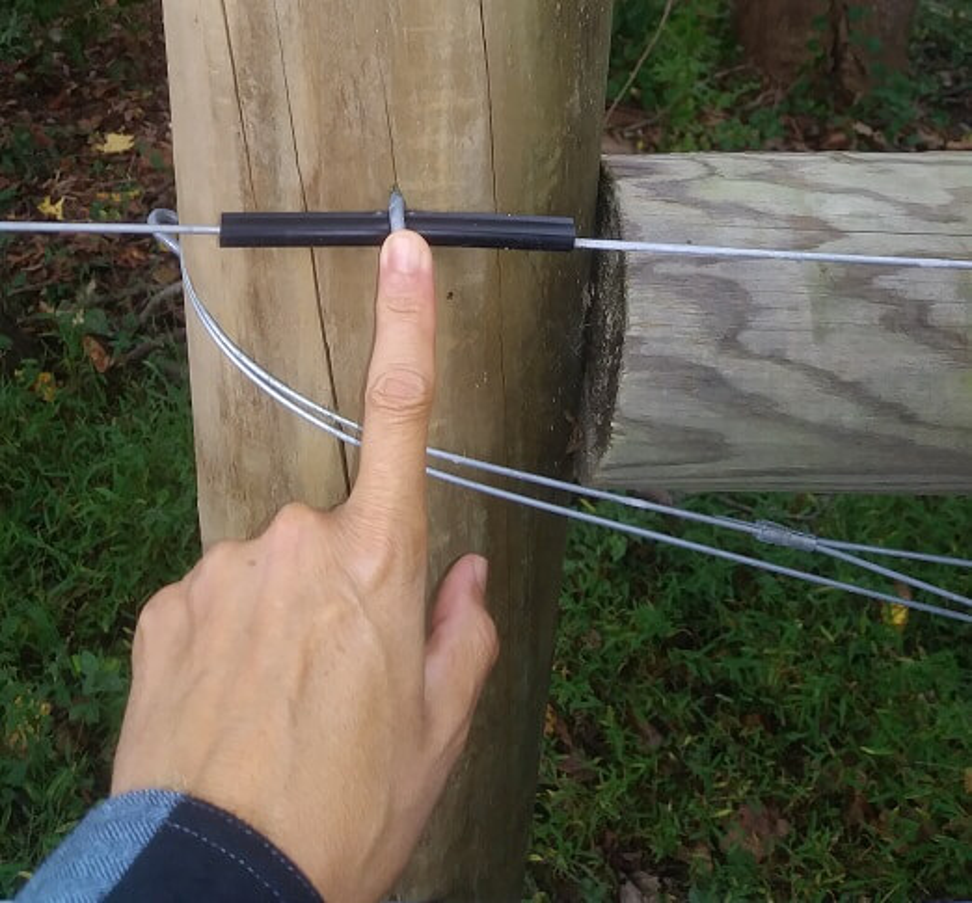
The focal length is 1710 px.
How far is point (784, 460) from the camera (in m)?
0.565
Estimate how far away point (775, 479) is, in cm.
57.6
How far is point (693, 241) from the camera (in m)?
0.546
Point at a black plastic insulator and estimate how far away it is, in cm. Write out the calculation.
Position in the image: (380, 229)
Endpoints: (220, 229), (574, 233)
Apparent size = √((574 − 220)² + (233 − 229)²) = 354 px
True size ≈ 10.5 cm
Distance from the camera = focal length × true size ÷ apparent size = 1710 × 10.5 ÷ 354 = 50.7 cm
